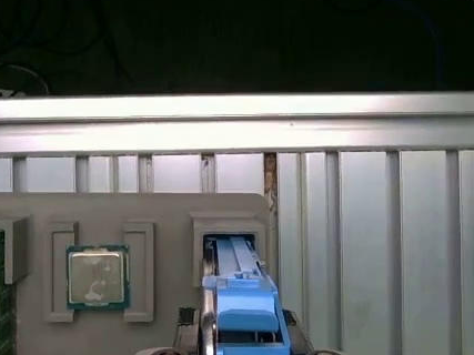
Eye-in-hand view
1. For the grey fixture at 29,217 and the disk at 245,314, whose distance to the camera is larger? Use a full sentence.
Depth comparison of the grey fixture at 29,217 and the disk at 245,314: the farther is the grey fixture.
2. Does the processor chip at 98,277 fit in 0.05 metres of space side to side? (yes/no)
Yes.
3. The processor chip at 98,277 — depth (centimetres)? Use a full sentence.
In camera coordinates, the processor chip at 98,277 has a depth of 25.7 centimetres.
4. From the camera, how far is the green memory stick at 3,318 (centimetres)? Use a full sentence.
The range from the camera to the green memory stick at 3,318 is 25.3 centimetres.
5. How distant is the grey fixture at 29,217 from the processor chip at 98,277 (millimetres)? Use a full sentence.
Measured in 3D, the distance from the processor chip at 98,277 to the grey fixture at 29,217 is 56 millimetres.
